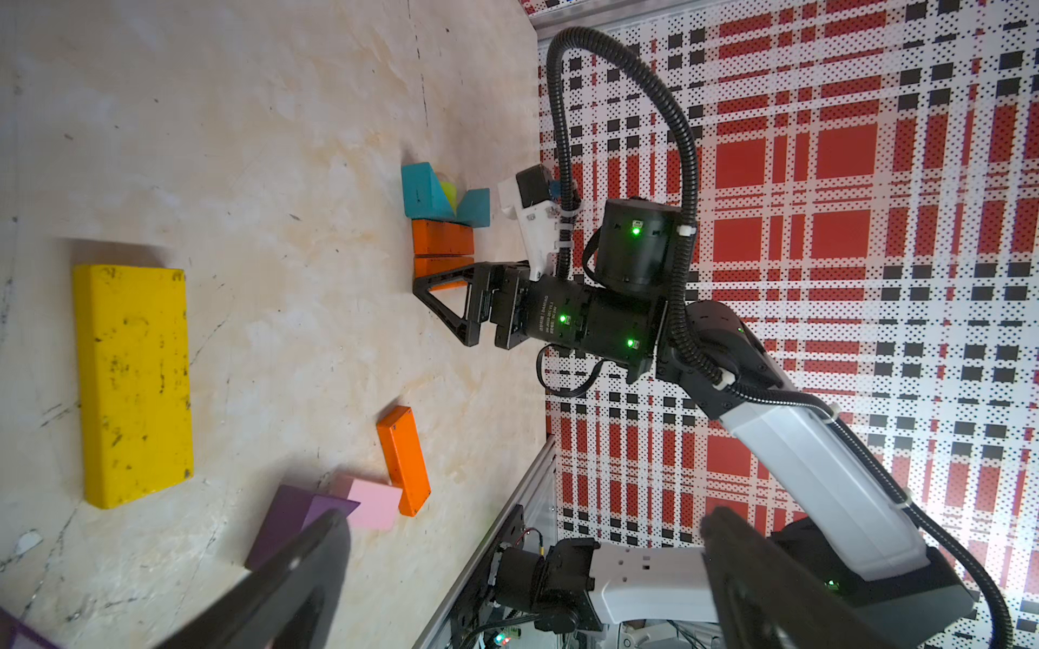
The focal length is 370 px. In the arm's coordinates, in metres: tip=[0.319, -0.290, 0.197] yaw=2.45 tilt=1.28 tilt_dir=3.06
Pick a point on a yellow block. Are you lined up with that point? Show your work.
Yellow block: at (131, 303)
Where the gripper would land if lowered vertically: (150, 467)
Gap right in the picture: about -0.012 m
Gap up in the picture: about 0.063 m
Picture right, in the arm's axes = (cos(yaw), sin(yaw)) = (cos(2.45), sin(2.45)) = (-0.770, 0.638)
Picture up, in the arm's axes = (-sin(yaw), cos(yaw)) = (-0.638, -0.770)
Move = gap right * picture right + gap up * picture up = -0.012 * (-0.770, 0.638) + 0.063 * (-0.638, -0.770) = (-0.031, -0.056) m
Goal = tip + move = (0.319, -0.290) + (-0.031, -0.056) = (0.288, -0.346) m
Length of the move = sqrt((-0.031)^2 + (-0.056)^2) = 0.064 m
Lined up (within 0.02 m)? 0.064 >= 0.02, so no
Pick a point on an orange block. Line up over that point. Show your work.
Orange block: at (398, 436)
Where the gripper would land if lowered vertically: (150, 467)
Gap right in the picture: about 0.155 m
Gap up in the picture: about -0.015 m, after correcting for the viewing angle (in raw pixels, the point is above the landing spot)
Picture right, in the arm's axes = (cos(yaw), sin(yaw)) = (cos(2.45), sin(2.45)) = (-0.770, 0.638)
Picture up, in the arm's axes = (-sin(yaw), cos(yaw)) = (-0.638, -0.770)
Move = gap right * picture right + gap up * picture up = 0.155 * (-0.770, 0.638) + (-0.015) * (-0.638, -0.770) = (-0.110, 0.110) m
Goal = tip + move = (0.319, -0.290) + (-0.110, 0.110) = (0.209, -0.180) m
Length of the move = sqrt((-0.110)^2 + 0.110^2) = 0.156 m
Lined up before moving (within 0.02 m)? 0.156 >= 0.02, so no
